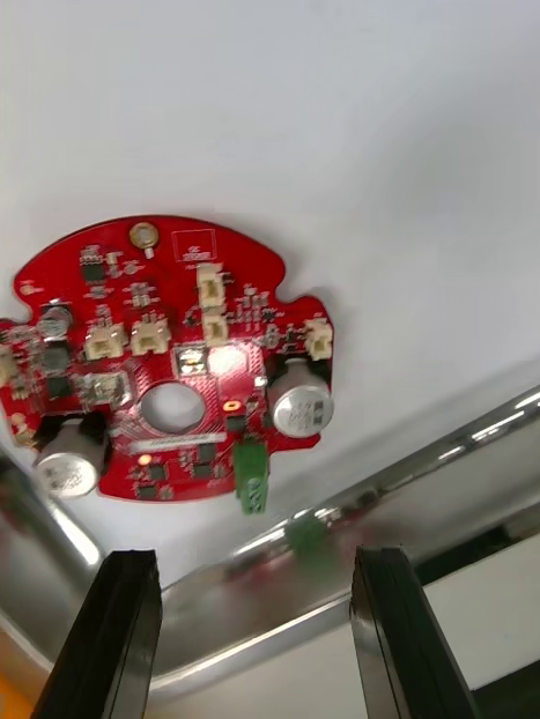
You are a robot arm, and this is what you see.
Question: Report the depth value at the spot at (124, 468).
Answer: The spot at (124, 468) sits about 0.136 m away.

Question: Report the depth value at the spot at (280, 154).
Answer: The spot at (280, 154) sits about 0.115 m away.

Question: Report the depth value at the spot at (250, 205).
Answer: The spot at (250, 205) sits about 0.118 m away.

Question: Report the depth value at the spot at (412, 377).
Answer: The spot at (412, 377) sits about 0.142 m away.

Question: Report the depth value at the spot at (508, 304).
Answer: The spot at (508, 304) sits about 0.138 m away.

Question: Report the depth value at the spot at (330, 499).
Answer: The spot at (330, 499) sits about 0.154 m away.

